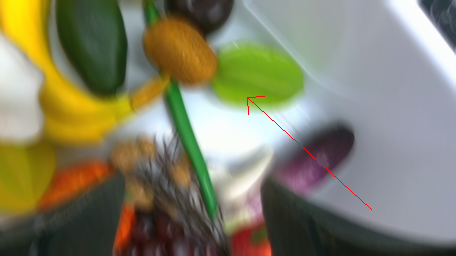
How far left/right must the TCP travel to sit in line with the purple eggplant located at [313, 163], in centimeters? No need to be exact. Right: 12cm.
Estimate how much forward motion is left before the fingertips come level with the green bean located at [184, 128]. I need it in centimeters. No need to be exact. Approx. 11cm.
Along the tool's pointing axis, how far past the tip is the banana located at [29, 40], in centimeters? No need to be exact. Approx. 10cm.
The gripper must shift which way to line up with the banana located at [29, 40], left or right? Left.
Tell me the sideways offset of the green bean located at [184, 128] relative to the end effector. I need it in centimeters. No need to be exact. Left: 1cm.
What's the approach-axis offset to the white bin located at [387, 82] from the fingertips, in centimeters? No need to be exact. Approx. 10cm.
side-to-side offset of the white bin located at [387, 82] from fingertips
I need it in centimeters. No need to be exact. Right: 15cm.
